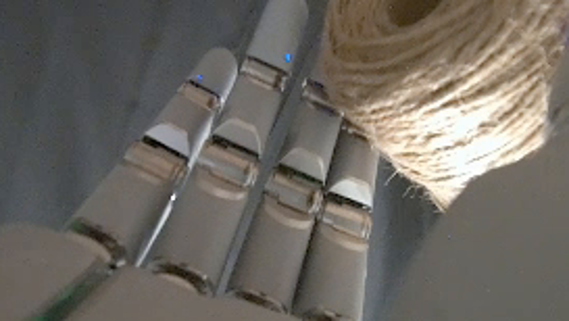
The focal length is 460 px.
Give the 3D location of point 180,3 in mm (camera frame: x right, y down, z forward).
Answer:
(-114, -157, 514)

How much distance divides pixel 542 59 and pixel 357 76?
41mm

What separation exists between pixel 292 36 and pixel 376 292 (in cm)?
73.1

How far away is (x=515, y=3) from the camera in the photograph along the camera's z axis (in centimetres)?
10.0

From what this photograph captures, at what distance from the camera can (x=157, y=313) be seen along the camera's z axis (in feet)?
0.222

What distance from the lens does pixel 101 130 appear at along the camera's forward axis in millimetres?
521

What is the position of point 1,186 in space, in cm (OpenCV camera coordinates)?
(-30.5, 2.7, 49.5)

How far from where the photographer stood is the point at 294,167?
12.8cm

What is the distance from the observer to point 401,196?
2.509 ft

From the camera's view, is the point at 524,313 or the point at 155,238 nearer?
the point at 524,313

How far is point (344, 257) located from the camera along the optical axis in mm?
120

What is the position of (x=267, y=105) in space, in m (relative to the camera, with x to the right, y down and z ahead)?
(-0.005, -0.014, 0.134)

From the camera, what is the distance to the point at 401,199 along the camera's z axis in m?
0.766

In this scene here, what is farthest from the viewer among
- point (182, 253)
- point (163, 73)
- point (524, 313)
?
point (163, 73)

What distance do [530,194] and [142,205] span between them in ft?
0.241

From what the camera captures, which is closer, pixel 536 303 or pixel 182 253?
pixel 536 303

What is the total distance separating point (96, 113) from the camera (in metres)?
0.514

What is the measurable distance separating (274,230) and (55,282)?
0.190 ft

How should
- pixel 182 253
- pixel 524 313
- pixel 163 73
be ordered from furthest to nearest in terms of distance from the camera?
pixel 163 73 > pixel 182 253 > pixel 524 313

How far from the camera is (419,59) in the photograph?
109 mm

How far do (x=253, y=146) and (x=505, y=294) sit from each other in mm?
83
